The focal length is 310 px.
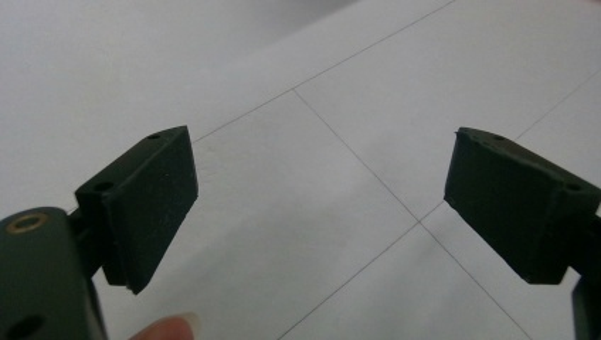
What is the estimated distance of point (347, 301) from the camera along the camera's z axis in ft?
0.383

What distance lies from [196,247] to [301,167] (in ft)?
0.186

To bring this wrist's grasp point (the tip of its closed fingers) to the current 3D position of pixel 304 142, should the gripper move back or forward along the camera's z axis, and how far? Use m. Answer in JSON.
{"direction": "forward", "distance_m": 0.043}

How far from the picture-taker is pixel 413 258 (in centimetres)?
12.5

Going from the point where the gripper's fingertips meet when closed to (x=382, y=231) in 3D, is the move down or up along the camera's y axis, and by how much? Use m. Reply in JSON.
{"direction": "down", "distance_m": 0.031}

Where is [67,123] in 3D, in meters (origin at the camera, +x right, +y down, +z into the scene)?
(-0.117, -0.023, 0.153)

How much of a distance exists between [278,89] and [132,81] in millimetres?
80

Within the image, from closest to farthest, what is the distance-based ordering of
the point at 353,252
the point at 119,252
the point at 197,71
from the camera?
1. the point at 119,252
2. the point at 353,252
3. the point at 197,71

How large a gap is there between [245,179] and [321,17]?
122 mm

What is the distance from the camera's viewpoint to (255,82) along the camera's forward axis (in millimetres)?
169

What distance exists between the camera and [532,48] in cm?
18.8

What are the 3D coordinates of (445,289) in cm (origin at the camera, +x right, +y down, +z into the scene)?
(5.7, 4.7, 12.0)

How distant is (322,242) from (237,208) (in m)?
0.039

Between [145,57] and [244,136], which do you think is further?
[145,57]

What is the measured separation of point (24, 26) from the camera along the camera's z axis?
7.33 inches

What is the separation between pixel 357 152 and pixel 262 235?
0.060 m

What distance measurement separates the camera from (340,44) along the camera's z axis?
18.4 cm

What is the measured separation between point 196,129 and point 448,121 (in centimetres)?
12.9

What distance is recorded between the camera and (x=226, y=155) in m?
0.146

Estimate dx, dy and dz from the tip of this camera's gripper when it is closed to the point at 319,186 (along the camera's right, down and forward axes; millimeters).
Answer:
(4, 12, 32)

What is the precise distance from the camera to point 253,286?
0.118 m

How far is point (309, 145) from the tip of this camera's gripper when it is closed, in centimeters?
4.3

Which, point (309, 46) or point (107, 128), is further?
point (309, 46)

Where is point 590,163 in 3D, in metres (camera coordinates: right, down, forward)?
(0.142, -0.003, 0.149)

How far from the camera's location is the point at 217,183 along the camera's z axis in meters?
0.139

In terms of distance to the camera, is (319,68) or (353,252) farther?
(319,68)

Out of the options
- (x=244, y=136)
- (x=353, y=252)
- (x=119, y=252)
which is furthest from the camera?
(x=244, y=136)
